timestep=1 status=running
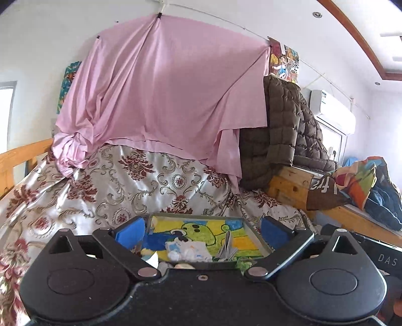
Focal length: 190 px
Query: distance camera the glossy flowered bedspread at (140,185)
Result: 69.6 centimetres.
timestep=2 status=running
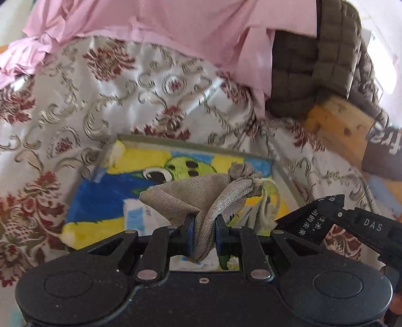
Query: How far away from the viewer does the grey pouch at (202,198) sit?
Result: 15.8 centimetres.
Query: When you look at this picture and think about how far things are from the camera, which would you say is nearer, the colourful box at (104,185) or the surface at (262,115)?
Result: The colourful box at (104,185).
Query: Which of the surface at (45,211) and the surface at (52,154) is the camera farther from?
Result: The surface at (52,154).
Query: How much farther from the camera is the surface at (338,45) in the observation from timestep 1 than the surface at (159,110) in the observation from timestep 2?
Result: 112.3 centimetres.
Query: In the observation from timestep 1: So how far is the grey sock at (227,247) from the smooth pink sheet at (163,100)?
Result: 91.6 centimetres.
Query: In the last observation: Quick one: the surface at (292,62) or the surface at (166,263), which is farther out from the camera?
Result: The surface at (292,62).
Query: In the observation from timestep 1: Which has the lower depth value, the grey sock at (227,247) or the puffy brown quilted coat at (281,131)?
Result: The grey sock.
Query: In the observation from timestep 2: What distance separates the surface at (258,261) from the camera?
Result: 6.5 centimetres.
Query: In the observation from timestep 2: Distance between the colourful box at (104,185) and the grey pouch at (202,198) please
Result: 17.5 centimetres.
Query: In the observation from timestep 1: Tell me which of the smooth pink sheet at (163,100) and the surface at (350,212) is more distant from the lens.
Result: The smooth pink sheet at (163,100).
